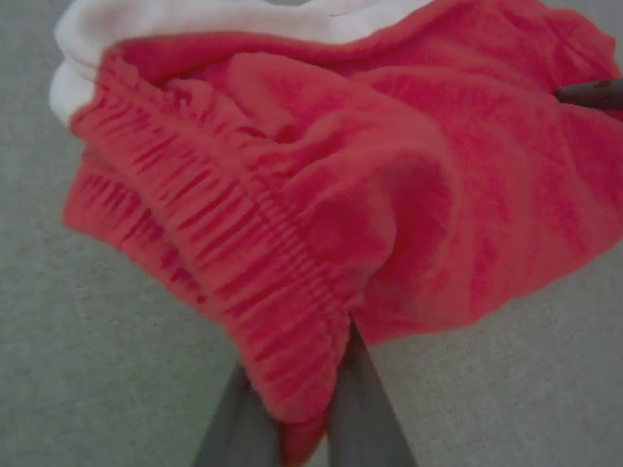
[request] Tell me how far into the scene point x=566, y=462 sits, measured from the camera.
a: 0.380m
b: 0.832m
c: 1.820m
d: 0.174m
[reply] d
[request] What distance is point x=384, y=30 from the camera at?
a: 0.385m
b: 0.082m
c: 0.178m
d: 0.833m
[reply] c
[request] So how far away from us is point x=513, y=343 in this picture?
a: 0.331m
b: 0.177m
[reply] b
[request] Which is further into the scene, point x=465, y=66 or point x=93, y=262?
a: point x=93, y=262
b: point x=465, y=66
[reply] b
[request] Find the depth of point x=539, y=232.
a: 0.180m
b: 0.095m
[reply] a
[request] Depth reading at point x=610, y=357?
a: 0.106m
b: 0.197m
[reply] b
